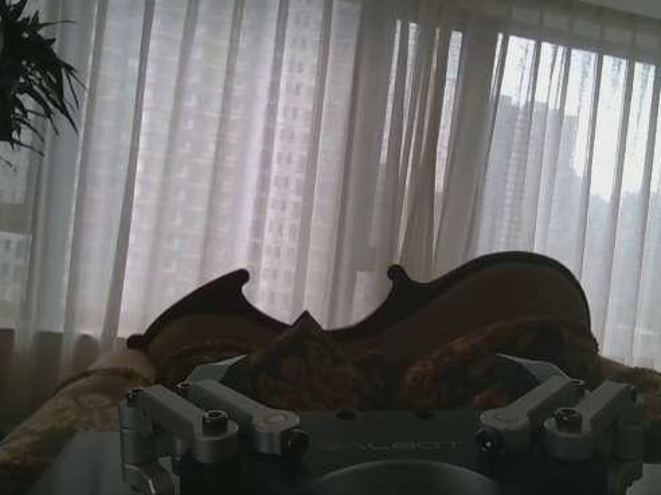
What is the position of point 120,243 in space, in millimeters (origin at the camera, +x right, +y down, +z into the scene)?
(-906, -20, 2296)

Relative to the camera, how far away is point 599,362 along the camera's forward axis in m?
1.742

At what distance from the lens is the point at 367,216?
2.467 meters

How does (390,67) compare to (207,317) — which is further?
(390,67)

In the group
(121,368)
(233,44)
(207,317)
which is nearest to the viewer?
(121,368)

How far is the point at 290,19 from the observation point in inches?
93.29

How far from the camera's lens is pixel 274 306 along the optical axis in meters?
2.414

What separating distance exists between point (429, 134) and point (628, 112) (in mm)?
1097

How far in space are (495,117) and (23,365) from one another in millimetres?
2433

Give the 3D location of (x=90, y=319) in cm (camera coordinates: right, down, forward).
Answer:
(-103.6, 31.1, 230.5)

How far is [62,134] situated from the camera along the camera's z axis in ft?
7.399

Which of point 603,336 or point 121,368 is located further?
point 603,336

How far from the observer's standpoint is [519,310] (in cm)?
183.1

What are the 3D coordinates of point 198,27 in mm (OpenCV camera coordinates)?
(-580, -969, 2311)

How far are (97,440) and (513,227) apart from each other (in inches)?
92.84

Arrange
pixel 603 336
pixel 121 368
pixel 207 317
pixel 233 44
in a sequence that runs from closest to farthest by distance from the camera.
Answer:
pixel 121 368 < pixel 207 317 < pixel 233 44 < pixel 603 336

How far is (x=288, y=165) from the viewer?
2.399m

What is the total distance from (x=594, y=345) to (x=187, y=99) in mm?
1889

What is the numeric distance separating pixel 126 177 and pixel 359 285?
3.723 ft

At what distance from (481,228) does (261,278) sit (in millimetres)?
1097

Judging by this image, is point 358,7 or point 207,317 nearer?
point 207,317

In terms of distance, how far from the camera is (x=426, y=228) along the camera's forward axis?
2.499m

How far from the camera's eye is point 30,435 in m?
0.971
